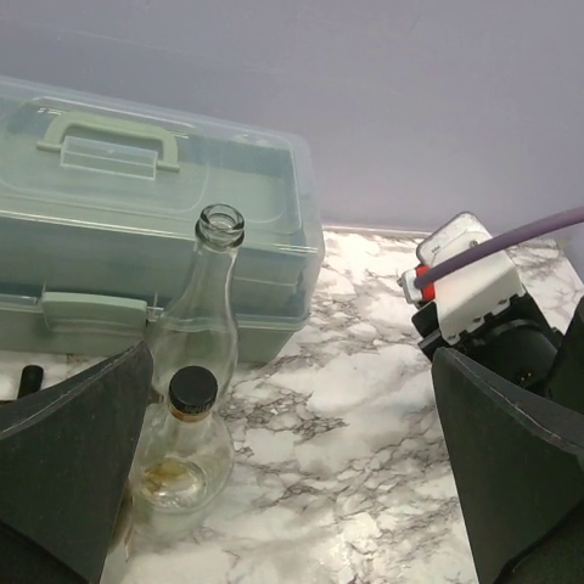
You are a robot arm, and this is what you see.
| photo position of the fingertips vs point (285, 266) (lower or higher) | Lower. |
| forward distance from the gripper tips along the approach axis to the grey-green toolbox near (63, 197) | 0.237 m. |
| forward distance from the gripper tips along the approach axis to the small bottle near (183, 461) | 0.047 m. |
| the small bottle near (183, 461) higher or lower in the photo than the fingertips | Lower. |
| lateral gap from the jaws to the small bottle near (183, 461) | Left 0.086 m. |
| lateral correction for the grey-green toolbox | Left. |
